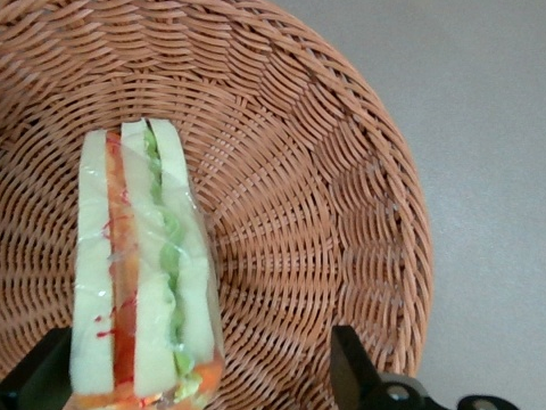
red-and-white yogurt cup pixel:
no red-and-white yogurt cup in this image
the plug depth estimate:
not in frame
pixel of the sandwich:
(141, 269)
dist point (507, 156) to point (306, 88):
5 inches
